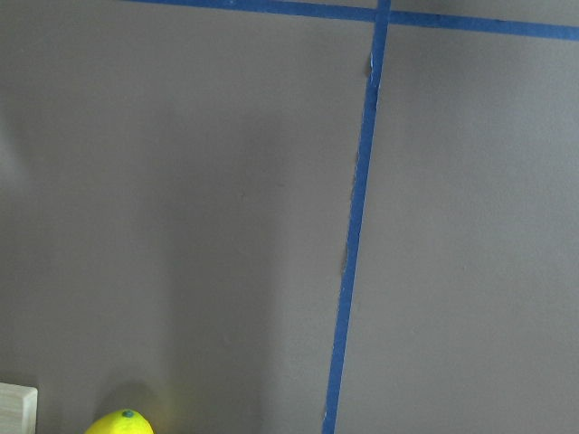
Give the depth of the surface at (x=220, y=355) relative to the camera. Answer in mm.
Approximately 349 mm.

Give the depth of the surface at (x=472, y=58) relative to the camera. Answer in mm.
Approximately 318 mm.

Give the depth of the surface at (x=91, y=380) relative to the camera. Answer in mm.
Approximately 360 mm.

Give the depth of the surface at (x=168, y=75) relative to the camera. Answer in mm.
Approximately 337 mm.

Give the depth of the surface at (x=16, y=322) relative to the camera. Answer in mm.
Approximately 362 mm.

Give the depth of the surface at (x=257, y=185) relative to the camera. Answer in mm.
Approximately 338 mm.

